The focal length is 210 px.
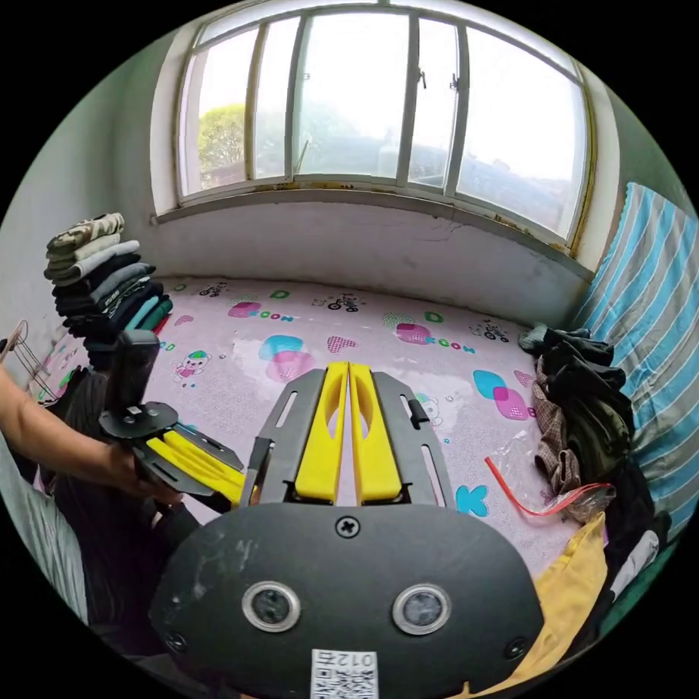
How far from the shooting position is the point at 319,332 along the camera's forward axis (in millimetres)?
926

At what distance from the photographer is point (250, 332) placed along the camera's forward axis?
904mm

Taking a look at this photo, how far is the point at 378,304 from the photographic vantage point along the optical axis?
115.1 centimetres

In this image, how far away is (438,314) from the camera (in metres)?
1.12

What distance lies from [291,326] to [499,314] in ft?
4.09

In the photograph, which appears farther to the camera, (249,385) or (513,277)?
(513,277)

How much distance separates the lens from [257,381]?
69.9 centimetres

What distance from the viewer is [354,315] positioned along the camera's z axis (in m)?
1.05

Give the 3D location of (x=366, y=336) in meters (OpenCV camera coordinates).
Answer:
(0.073, -0.056, 0.927)

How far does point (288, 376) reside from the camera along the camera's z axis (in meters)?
0.73

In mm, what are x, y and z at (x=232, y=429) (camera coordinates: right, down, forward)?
(-348, 236, 551)

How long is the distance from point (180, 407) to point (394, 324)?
965mm

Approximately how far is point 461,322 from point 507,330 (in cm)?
32.3

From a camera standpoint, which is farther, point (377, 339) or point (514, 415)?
point (377, 339)

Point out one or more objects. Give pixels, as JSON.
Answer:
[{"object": "red-edged plastic bag", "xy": [544, 483]}]

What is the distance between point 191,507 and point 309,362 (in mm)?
608

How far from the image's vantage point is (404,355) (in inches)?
33.45
